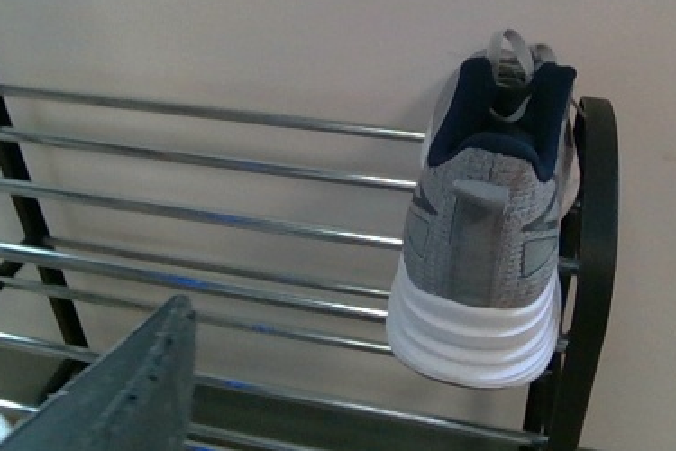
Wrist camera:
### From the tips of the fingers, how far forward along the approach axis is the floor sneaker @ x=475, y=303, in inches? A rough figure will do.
6 inches

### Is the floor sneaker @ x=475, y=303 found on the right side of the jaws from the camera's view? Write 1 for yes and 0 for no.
1

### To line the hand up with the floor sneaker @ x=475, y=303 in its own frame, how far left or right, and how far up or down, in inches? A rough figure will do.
right: 1 inch, down: 5 inches

